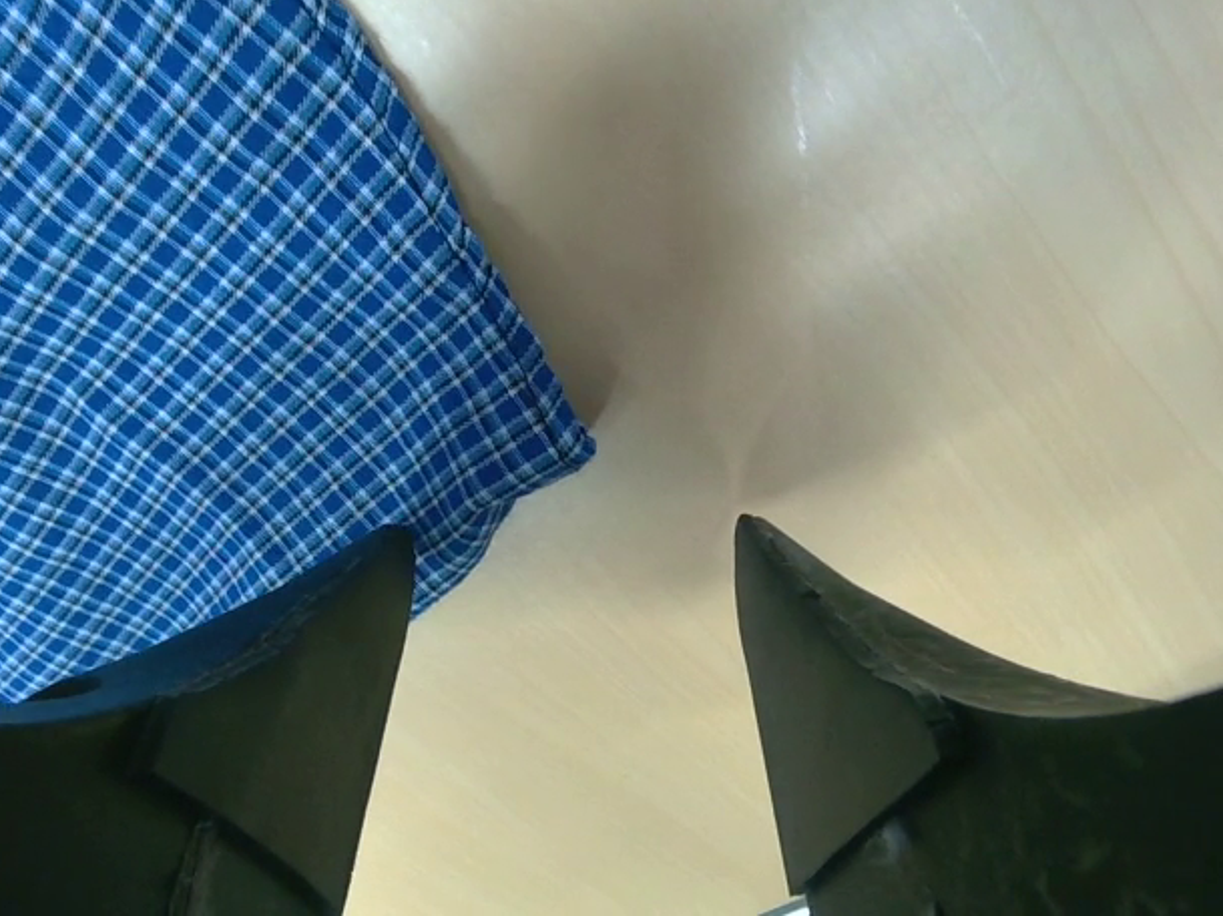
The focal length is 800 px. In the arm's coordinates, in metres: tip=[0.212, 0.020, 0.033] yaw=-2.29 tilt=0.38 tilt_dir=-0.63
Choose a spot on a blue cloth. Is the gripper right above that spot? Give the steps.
Blue cloth: pixel (246, 352)
Spot straight below the gripper: (578, 491)
Gap right in the image ≈ -0.060 m
Gap up in the image ≈ 0.034 m
Image right, in the arm's axes = (cos(yaw), sin(yaw)) = (cos(-2.29), sin(-2.29)) = (-0.659, -0.752)
Image up, in the arm's axes = (-sin(yaw), cos(yaw)) = (0.752, -0.659)
Move = gap right × image right + gap up × image up = -0.060 × (-0.659, -0.752) + 0.034 × (0.752, -0.659) = (0.065, 0.023) m
Goal = tip + move = (0.212, 0.020) + (0.065, 0.023) = (0.277, 0.043) m
Length of the move = √(0.065² + 0.023²) = 0.069 m
Lined up (within 0.02 m)? 0.069 ≥ 0.02, so no
